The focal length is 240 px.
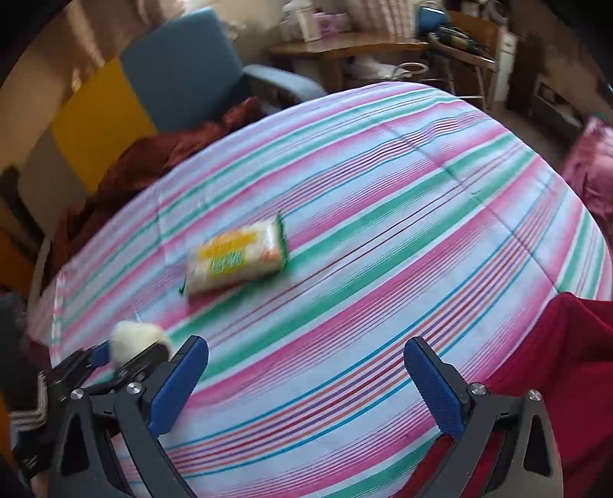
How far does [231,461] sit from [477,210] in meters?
0.31

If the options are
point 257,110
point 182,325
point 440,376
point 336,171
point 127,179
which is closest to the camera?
point 440,376

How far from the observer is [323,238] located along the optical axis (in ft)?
0.67

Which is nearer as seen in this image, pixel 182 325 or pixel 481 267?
pixel 481 267

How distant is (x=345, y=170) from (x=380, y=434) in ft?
0.80

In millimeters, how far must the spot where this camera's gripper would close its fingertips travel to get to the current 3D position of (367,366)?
54

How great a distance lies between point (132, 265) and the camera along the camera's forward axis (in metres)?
0.25

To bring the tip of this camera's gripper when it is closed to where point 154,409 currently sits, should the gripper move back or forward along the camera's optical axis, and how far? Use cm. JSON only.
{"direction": "back", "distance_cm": 7.3}

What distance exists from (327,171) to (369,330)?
0.565 ft

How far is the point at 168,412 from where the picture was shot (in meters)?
0.06

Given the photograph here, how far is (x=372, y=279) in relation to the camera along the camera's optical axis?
176 mm

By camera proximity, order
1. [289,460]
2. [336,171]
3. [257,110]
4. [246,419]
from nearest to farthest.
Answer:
[289,460] → [246,419] → [336,171] → [257,110]

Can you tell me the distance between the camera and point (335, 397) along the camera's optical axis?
0.464 ft

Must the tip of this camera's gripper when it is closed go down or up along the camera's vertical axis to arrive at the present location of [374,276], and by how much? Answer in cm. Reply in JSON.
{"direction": "up", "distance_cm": 3.0}

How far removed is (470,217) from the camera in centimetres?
18.0

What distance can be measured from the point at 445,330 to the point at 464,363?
3.0cm

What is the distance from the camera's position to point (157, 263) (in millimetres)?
236

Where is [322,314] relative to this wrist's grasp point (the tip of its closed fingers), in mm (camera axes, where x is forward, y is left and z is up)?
(42, -11, 3)

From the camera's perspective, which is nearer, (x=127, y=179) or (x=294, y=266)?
(x=294, y=266)

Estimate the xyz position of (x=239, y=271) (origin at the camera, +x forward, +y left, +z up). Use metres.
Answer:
(0.186, 0.053, -0.003)

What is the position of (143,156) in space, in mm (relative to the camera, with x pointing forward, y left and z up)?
(370, 342, 236)

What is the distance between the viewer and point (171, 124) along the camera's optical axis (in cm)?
62.0

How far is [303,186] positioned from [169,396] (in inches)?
8.74

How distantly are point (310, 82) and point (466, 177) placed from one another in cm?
43.1

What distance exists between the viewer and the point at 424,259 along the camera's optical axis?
0.568 feet

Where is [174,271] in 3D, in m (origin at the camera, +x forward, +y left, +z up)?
(0.225, 0.140, -0.003)

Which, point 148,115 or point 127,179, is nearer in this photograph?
point 127,179
